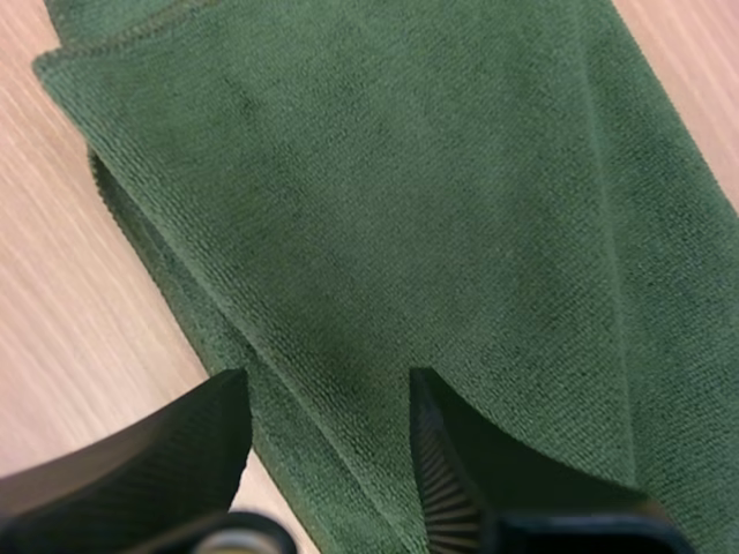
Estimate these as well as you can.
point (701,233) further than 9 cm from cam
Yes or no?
Yes
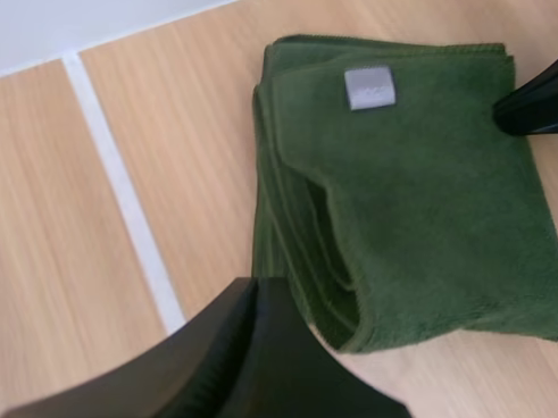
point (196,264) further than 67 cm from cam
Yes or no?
No
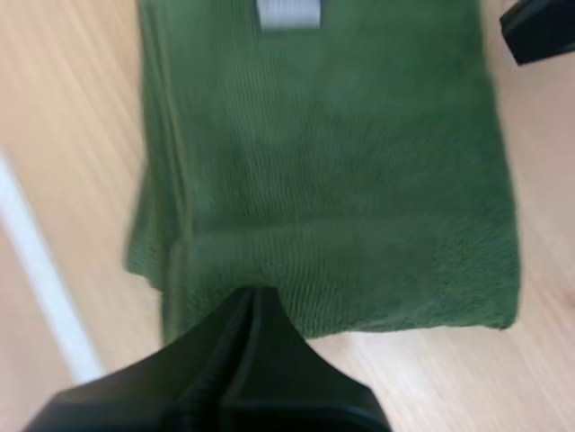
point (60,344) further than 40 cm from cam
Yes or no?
No
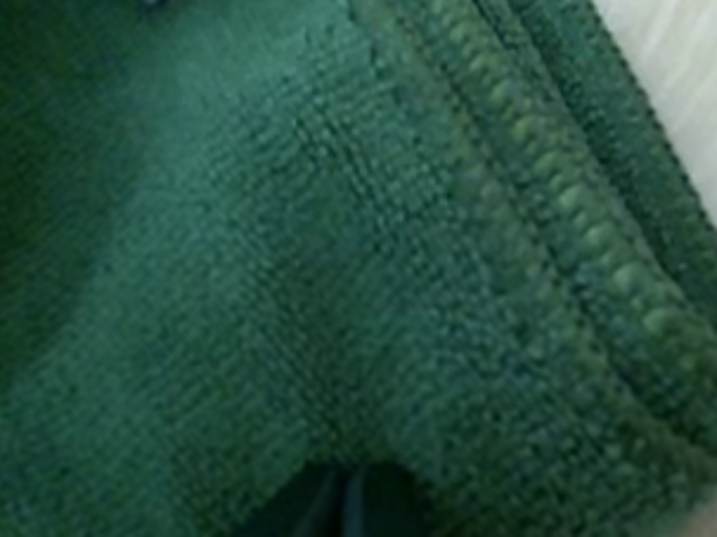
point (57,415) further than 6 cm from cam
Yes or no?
Yes
